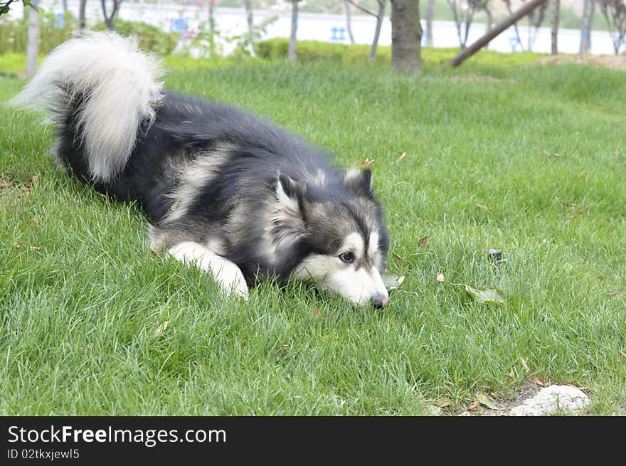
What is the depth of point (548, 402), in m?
2.799
